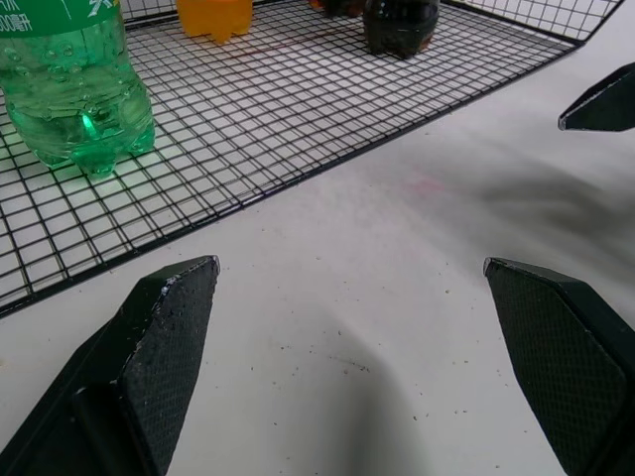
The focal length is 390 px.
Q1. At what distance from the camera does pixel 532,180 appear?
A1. About 205 mm

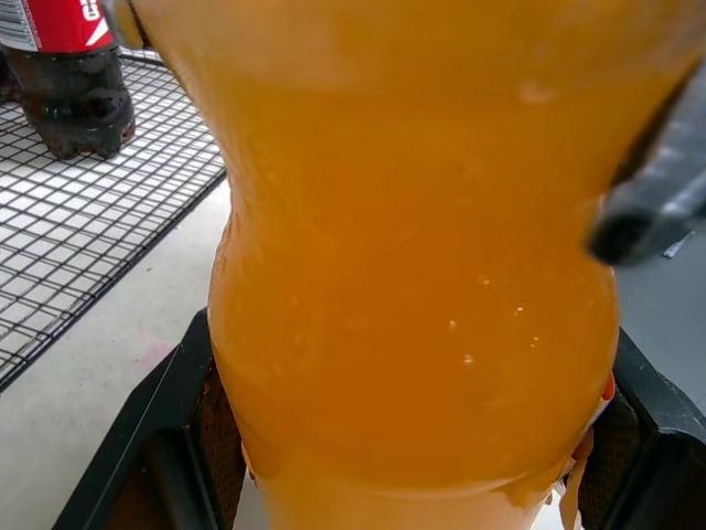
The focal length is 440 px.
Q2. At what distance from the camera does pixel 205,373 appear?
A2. About 67 mm

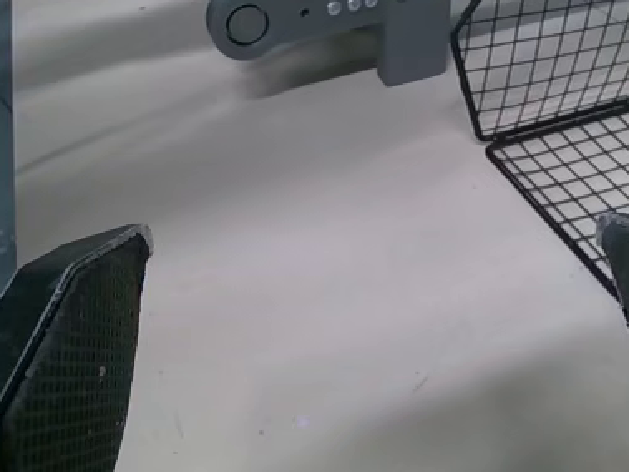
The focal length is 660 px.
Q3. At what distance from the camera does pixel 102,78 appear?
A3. About 406 mm

